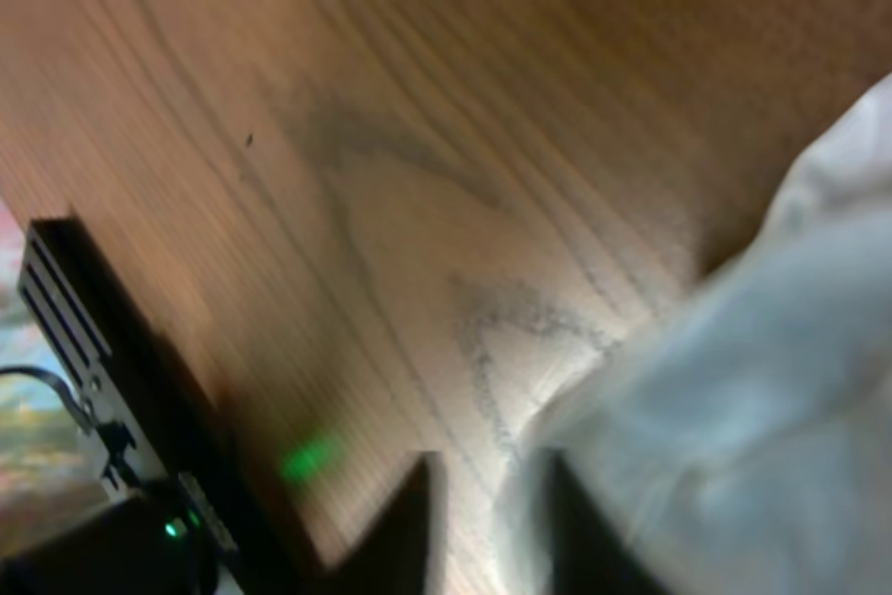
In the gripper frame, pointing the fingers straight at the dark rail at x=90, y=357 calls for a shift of 8.7in to the left and 3.2in down.
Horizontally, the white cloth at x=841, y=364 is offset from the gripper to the right.
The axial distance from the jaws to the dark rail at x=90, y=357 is 7.0in.
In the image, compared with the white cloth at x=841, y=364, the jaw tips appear lower.
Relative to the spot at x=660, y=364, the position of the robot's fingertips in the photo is lower.
